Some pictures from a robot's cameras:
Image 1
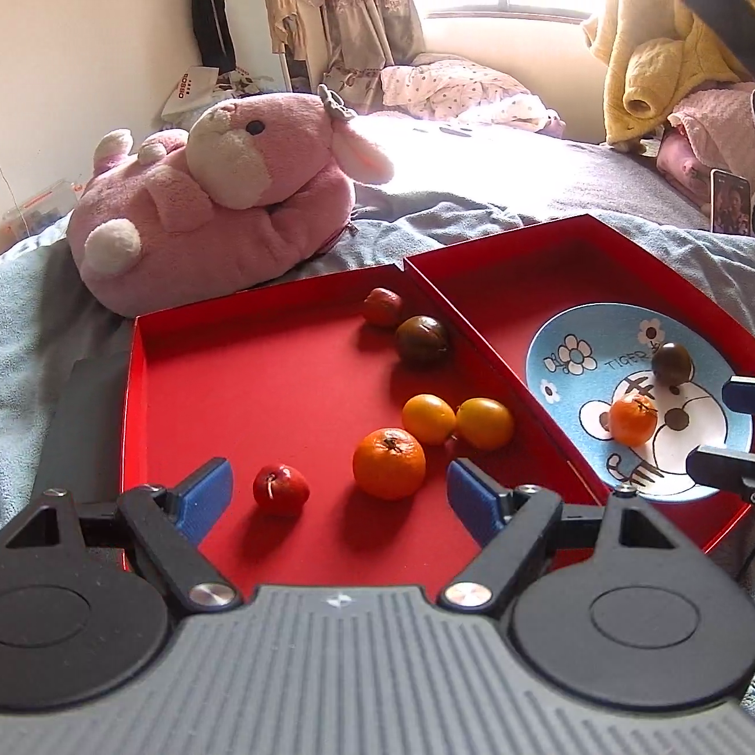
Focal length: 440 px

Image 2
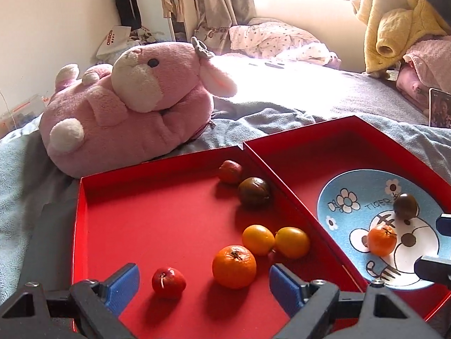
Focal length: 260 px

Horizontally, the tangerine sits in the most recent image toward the right.
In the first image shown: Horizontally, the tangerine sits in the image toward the right.
